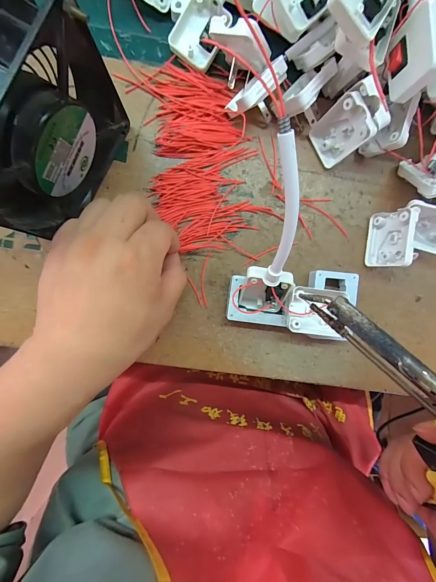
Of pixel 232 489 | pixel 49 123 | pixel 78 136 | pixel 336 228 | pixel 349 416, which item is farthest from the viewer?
pixel 349 416

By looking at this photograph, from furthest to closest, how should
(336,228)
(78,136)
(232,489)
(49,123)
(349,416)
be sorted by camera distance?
(349,416) > (336,228) > (232,489) > (78,136) > (49,123)

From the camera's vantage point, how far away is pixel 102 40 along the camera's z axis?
0.815 ft

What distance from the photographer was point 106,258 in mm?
164

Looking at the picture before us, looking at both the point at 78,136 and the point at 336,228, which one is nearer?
the point at 78,136

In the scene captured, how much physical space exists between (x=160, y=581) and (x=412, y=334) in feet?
0.914

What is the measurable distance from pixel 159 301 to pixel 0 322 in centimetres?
16.0

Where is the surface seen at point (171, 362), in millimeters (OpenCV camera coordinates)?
(-43, 67, 259)

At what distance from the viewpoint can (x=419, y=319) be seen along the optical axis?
0.882ft

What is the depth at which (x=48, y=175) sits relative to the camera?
0.182 m

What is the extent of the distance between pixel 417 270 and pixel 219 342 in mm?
201

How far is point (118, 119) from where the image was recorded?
0.229 m

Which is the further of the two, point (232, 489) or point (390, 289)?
point (390, 289)

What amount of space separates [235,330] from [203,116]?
19.3cm

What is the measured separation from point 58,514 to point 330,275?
1.096ft

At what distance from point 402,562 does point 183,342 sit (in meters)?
0.249

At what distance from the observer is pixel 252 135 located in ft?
0.836

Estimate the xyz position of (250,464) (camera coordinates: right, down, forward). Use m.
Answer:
(0.029, 0.156, 0.250)

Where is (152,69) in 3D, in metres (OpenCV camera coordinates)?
(-0.057, -0.193, 0.248)

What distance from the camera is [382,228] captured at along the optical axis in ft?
0.846

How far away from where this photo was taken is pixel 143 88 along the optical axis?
0.247 meters

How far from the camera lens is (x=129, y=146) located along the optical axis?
0.251 m

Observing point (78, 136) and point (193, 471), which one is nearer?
point (78, 136)
